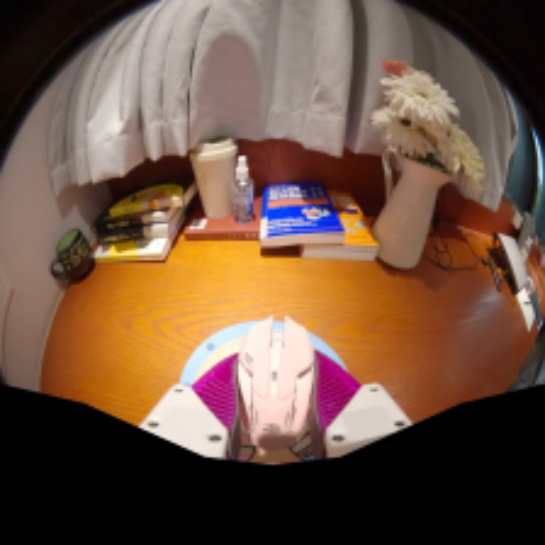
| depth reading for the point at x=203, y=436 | 5.9 cm |
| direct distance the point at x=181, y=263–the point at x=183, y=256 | 1.9 cm |
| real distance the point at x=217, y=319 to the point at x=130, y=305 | 16.8 cm |
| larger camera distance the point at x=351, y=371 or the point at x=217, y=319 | the point at x=217, y=319 |
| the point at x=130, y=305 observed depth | 30.6 cm |
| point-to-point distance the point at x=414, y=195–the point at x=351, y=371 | 29.8 cm |
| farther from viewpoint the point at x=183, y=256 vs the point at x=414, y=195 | the point at x=183, y=256 |
